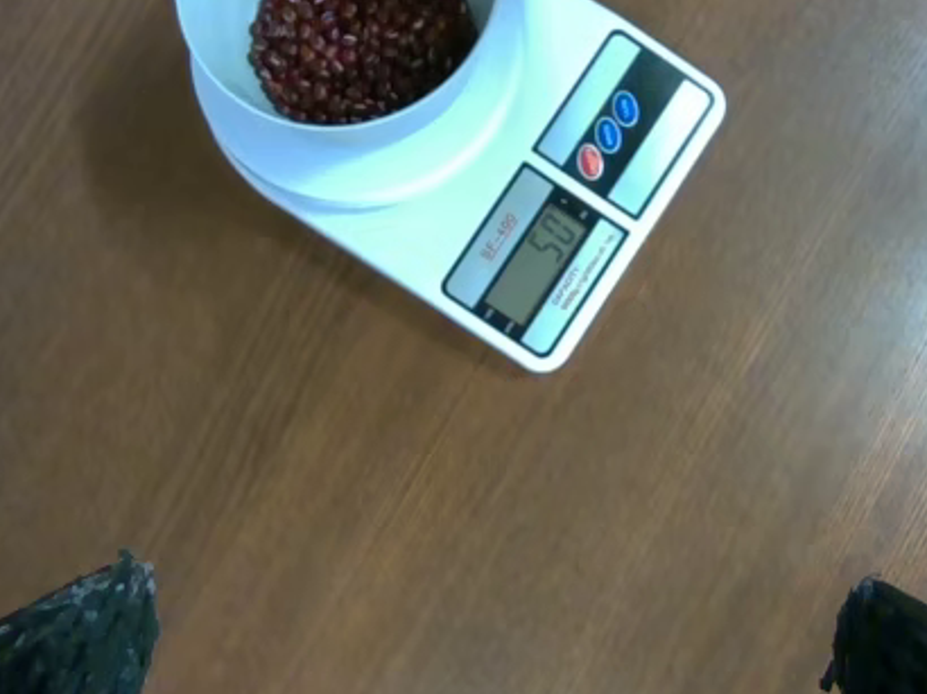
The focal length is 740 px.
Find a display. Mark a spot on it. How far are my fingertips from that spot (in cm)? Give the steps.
Where the fingertips would meet: at (500, 616), depth: about 9.5 cm
Display: at (555, 238), depth: about 32.0 cm
Forward = object depth - fingertip depth = 32.0 - 9.5 = 22.5 cm
Right of the fingertips: about 2.1 cm
Down from the fingertips: about -8.5 cm
Distance = sqrt(forward^2 + right^2 + down^2) = sqrt(22.5^2 + 2.1^2 + (-8.5)^2) = 24.1 cm
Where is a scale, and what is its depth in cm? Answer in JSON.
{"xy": [498, 209], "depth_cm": 31.9}
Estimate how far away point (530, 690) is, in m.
0.317
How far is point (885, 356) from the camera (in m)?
0.328
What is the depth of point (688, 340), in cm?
33.1
